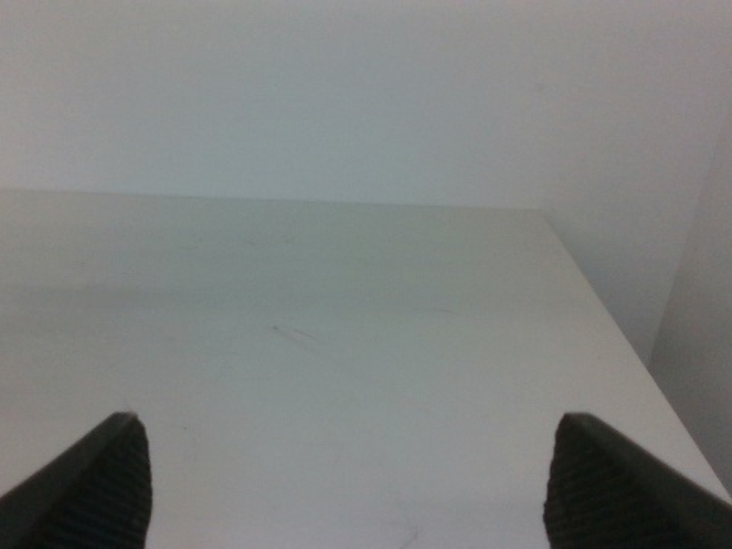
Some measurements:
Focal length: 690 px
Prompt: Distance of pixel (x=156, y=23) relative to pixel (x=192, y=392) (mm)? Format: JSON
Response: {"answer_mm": 347}

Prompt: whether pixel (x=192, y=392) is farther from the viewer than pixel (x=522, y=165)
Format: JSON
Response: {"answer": false}

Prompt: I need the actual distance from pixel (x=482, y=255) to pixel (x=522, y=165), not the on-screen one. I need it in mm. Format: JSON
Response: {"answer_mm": 124}

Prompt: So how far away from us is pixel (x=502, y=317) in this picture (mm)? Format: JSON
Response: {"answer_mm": 499}

